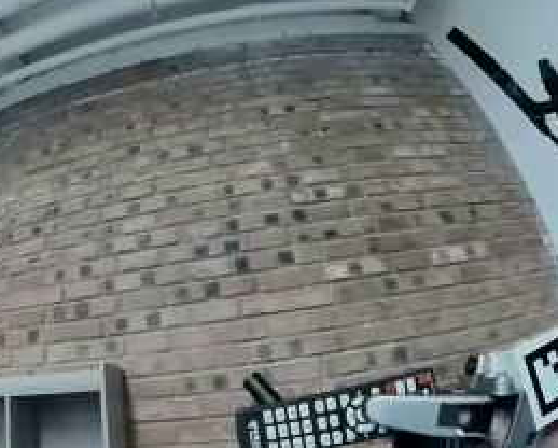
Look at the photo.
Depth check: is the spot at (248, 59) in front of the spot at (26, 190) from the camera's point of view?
No.
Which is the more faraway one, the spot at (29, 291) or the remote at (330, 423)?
The spot at (29, 291).
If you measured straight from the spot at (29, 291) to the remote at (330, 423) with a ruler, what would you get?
91.1 cm.
